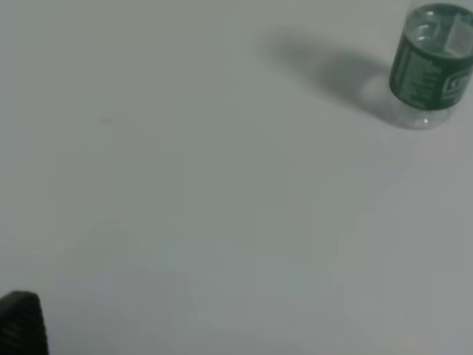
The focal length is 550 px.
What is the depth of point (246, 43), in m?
0.519
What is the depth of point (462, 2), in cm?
37.1
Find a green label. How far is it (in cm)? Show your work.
Pixel: (438, 58)
Endpoints: (422, 108), (453, 6)
Size in pixels = √((453 - 422)² + (108 - 6)²) = 107 px
Physical size ≈ 8.0 cm
Depth = focal length × physical size / size in pixels = 550 × 8.0 / 107 = 41.1 cm
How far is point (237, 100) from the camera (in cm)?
47.4
